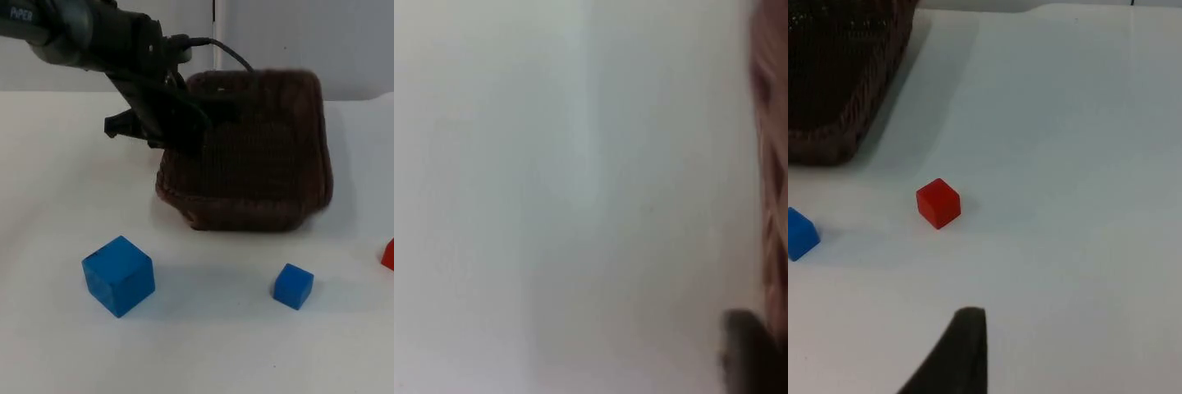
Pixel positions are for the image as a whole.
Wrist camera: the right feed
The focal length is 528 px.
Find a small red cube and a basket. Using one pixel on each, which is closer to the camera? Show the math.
Small red cube: at (937, 203), depth ≈ 47.6 cm
Basket: at (818, 81), depth ≈ 63.4 cm
Comparison: 47.6 < 63.4
Closer to the camera: small red cube
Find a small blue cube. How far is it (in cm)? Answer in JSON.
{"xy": [792, 232], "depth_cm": 45.8}
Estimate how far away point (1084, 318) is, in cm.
43.1
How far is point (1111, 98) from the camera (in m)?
0.612
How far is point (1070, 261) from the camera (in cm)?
46.7
